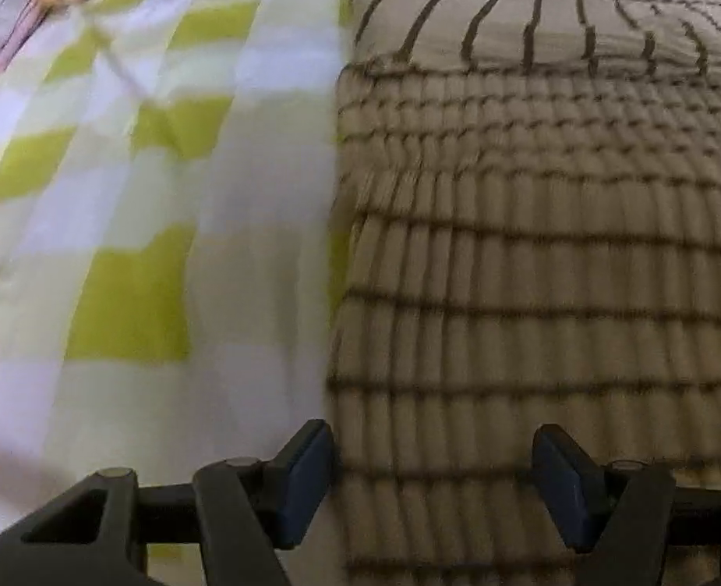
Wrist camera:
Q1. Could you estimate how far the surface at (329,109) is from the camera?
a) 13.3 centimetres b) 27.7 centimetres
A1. b) 27.7 centimetres

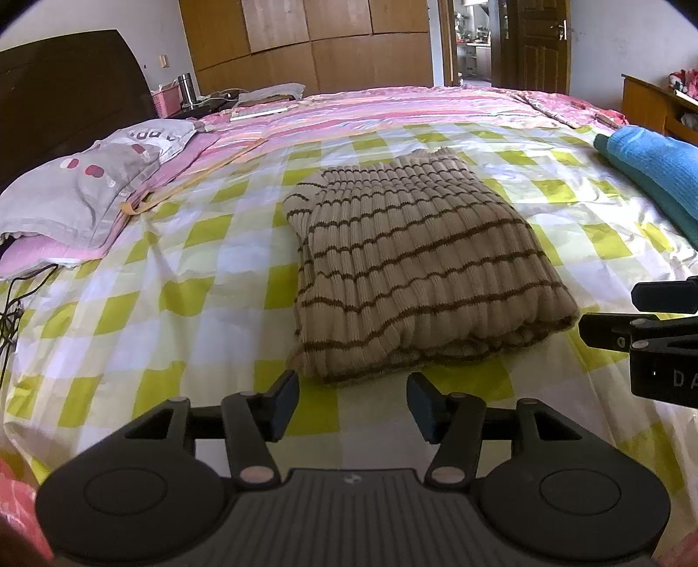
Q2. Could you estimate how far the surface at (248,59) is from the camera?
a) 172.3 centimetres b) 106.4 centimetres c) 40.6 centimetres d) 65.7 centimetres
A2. a) 172.3 centimetres

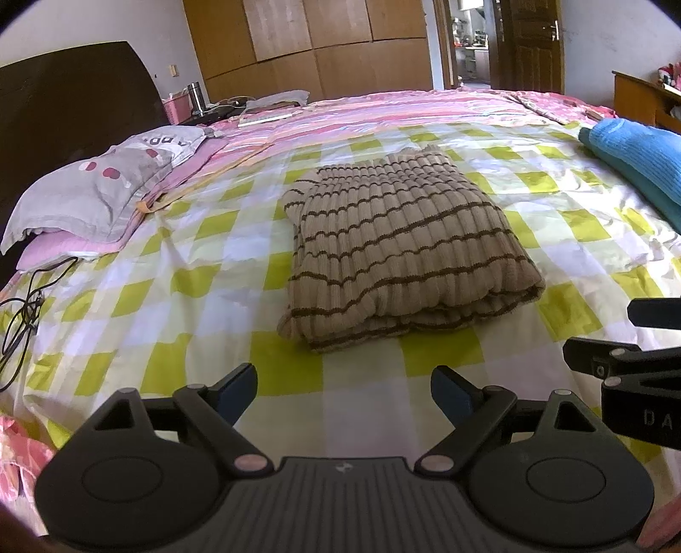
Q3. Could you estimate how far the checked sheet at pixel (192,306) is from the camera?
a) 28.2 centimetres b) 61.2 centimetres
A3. a) 28.2 centimetres

